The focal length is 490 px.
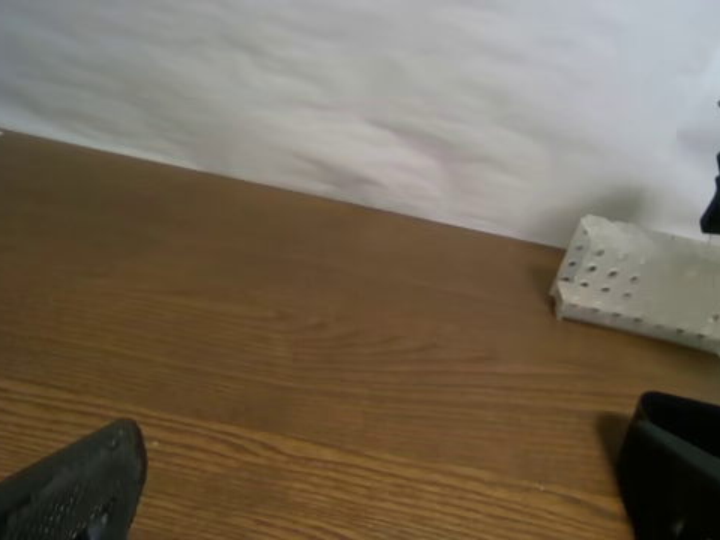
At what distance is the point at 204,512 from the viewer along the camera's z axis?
258 millimetres

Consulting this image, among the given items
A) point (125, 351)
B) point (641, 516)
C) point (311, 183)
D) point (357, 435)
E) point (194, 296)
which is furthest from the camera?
point (311, 183)

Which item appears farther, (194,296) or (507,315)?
(507,315)

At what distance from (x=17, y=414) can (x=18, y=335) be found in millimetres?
77

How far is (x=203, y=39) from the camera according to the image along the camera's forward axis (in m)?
0.564

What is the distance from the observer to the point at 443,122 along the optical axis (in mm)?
578

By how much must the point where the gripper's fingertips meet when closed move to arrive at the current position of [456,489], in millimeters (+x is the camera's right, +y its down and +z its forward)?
(55, 98, 197)

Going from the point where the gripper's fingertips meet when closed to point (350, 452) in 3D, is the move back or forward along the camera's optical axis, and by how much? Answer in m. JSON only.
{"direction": "forward", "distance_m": 0.210}

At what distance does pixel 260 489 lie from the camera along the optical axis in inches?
10.79

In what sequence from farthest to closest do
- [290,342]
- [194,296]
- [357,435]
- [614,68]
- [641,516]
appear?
[614,68] > [194,296] > [290,342] > [357,435] > [641,516]

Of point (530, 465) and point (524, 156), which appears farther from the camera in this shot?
point (524, 156)

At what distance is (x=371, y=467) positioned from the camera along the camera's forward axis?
298mm

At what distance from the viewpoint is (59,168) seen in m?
0.579

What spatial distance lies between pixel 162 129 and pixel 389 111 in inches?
11.36

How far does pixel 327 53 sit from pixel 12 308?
39.9 centimetres

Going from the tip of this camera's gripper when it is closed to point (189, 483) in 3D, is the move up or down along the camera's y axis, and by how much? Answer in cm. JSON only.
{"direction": "down", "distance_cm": 8.2}

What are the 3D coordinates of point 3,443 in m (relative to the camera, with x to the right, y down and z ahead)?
(-0.197, 0.096, 0.274)

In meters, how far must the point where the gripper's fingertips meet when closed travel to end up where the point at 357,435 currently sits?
0.233

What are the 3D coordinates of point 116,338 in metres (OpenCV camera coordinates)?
(-0.176, 0.049, 0.357)

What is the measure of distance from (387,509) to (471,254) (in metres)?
0.354

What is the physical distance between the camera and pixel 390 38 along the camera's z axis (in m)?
0.539

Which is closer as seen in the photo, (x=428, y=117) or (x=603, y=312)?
(x=603, y=312)

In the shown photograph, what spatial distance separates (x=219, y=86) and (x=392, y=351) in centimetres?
39.6

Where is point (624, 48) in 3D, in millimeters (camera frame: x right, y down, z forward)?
(291, -243, 519)

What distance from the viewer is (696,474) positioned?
71mm

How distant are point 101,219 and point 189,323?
193mm

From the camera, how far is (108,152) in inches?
25.46
